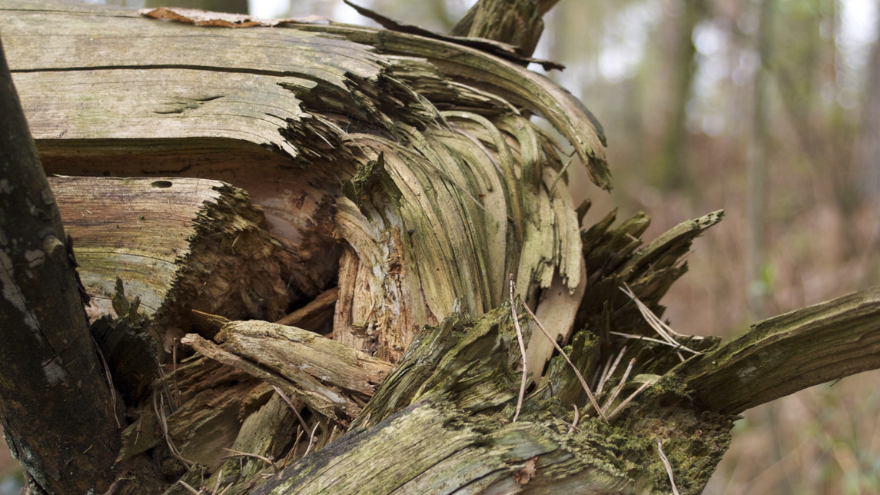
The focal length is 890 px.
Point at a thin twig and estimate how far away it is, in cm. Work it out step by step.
Location: (520, 352)
Endpoints: (513, 275), (517, 420)
Size in the image = sqrt((517 - 513)**2 + (420 - 275)**2) = 145 px
Real size ~ 9.4 cm
Depth = focal length * real size / size in the image = 890 * 9.4 / 145 = 57.7 cm
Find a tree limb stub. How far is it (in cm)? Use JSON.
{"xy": [821, 347], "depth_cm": 57.8}
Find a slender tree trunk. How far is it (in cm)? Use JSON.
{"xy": [683, 30], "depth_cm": 326.8}
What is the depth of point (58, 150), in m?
0.67
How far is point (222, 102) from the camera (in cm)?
66.1
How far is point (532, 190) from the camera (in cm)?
68.7
